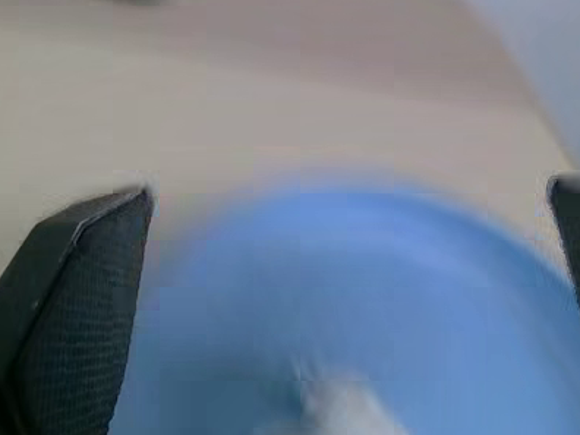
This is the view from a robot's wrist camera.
How far apart are pixel [47, 276] and pixel [54, 352] in real space, point to point? -> 9 mm.
Estimate depth: pixel [47, 276]. -> 67 mm.
In the actual world, pixel [123, 320] is how far from pixel [35, 422]? -> 26 mm.
Order pixel [54, 352] and pixel [123, 320] by distance to the camera: which is closest? -> Pixel [54, 352].
Where along the depth axis is pixel [242, 330], counting from the camera? -> 209 mm.
Judging from the image, how far is pixel [71, 321] from pixel [87, 205]? -> 23 mm.
Which is at less depth: pixel [87, 205] or pixel [35, 422]? -> Pixel [35, 422].
